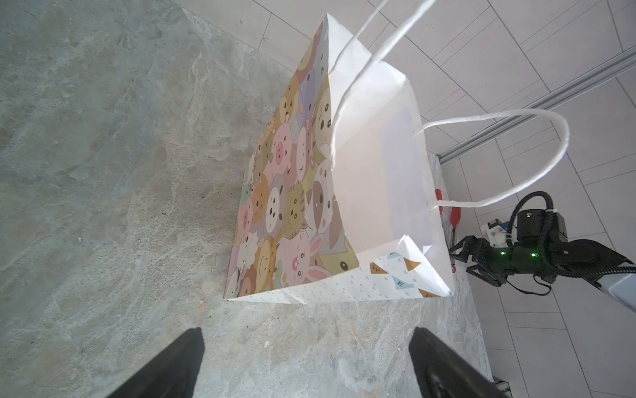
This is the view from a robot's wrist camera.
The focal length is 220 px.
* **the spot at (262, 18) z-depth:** 21in
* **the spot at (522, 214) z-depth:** 20in
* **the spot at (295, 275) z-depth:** 7in
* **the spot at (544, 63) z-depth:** 23in
